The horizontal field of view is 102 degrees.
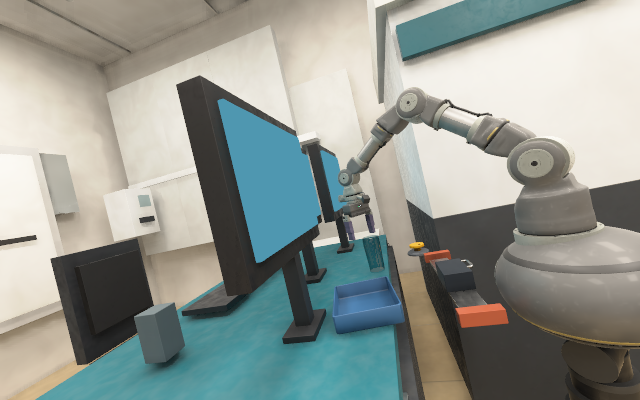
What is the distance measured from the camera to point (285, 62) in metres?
3.39

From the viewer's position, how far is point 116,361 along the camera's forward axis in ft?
2.98

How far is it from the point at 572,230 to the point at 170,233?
4.08 m

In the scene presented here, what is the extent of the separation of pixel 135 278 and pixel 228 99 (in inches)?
68.57

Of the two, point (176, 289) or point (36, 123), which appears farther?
point (176, 289)

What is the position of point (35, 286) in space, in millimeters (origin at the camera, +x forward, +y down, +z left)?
(2612, 866, 2848)

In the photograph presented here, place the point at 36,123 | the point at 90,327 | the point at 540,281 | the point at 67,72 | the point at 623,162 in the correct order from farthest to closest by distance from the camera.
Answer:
1. the point at 67,72
2. the point at 36,123
3. the point at 90,327
4. the point at 623,162
5. the point at 540,281

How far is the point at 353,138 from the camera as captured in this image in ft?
10.44

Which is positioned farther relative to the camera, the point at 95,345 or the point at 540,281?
the point at 95,345

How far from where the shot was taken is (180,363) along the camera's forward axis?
0.79 meters

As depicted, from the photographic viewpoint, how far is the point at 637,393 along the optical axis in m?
0.56

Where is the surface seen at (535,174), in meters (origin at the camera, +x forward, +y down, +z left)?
(0.594, -0.058, -0.491)

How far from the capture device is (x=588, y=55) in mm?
1058

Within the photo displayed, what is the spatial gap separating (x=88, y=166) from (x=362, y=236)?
3769 mm

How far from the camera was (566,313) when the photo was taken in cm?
50.8

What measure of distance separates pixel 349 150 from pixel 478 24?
2.13m

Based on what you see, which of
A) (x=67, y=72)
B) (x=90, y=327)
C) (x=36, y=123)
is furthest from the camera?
(x=67, y=72)

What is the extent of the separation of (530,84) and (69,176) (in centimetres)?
440.5

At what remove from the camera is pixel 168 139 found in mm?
3552

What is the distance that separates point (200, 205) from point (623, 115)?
3.77 meters

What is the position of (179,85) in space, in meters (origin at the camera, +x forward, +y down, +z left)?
(0.532, -0.233, 0.286)

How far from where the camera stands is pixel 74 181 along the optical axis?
3329mm

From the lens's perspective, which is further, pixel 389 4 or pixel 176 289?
pixel 176 289
